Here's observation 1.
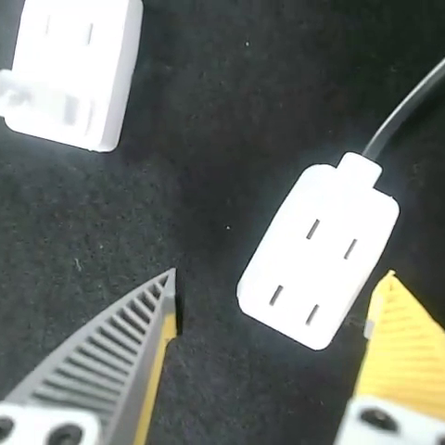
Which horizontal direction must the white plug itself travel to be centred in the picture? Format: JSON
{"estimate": "left"}
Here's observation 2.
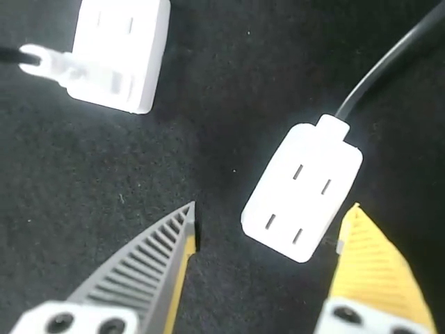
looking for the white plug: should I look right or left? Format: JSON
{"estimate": "right"}
